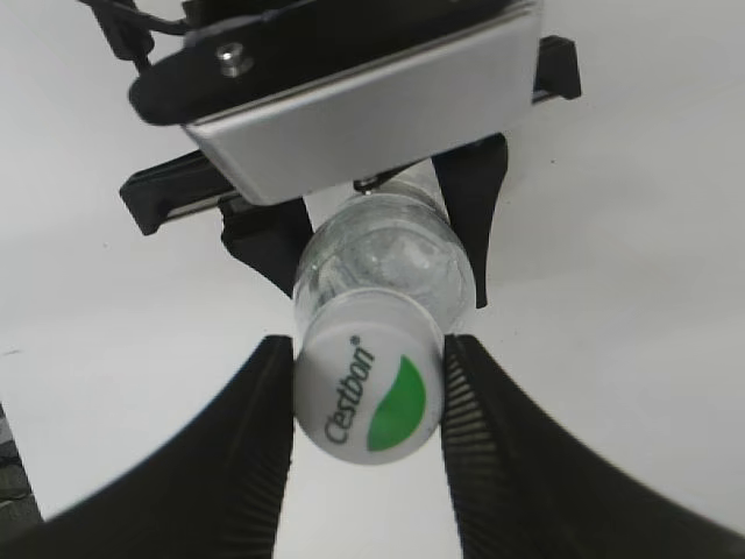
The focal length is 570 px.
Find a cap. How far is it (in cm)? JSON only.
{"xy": [367, 394], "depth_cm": 11.7}
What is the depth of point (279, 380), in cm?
10.0
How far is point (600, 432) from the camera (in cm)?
32.0
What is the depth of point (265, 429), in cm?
9.2
